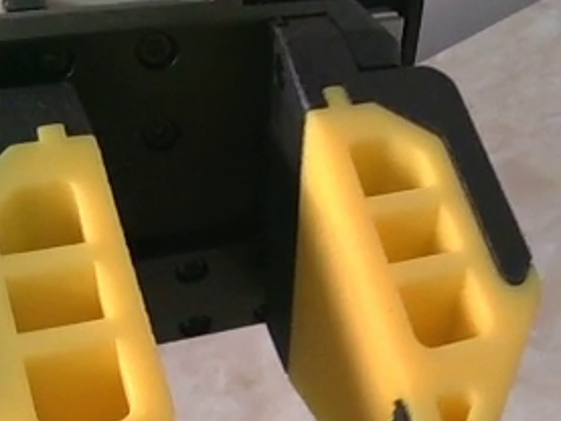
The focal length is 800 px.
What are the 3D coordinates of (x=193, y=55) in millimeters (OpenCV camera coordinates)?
(-14, -25, 133)

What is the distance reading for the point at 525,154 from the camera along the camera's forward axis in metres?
0.595

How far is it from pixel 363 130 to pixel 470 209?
20 mm

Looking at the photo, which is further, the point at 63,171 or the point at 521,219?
the point at 521,219

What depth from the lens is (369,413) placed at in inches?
4.38

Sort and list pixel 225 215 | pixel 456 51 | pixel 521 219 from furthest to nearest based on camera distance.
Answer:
pixel 456 51, pixel 521 219, pixel 225 215

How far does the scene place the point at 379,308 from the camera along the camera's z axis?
0.104 meters

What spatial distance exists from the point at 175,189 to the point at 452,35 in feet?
2.337

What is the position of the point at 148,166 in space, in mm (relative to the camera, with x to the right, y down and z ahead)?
(-23, -7, 142)

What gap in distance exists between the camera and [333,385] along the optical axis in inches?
4.94

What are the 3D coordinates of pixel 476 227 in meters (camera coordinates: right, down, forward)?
(0.028, 0.003, 0.114)

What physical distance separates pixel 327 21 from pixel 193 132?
0.096ft

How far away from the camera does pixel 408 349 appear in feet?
0.331

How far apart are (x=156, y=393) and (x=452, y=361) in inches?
1.49

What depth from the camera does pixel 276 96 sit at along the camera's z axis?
0.137 metres

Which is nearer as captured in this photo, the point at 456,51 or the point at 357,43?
the point at 357,43

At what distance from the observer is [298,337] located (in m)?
0.141

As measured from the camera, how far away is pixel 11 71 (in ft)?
0.411

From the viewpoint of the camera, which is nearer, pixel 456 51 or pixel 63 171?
pixel 63 171

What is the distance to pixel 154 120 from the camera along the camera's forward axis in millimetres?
137

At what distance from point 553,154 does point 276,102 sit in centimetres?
48.9

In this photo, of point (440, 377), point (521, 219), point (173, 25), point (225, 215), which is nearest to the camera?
point (440, 377)

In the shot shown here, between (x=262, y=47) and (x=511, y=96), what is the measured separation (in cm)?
56.1
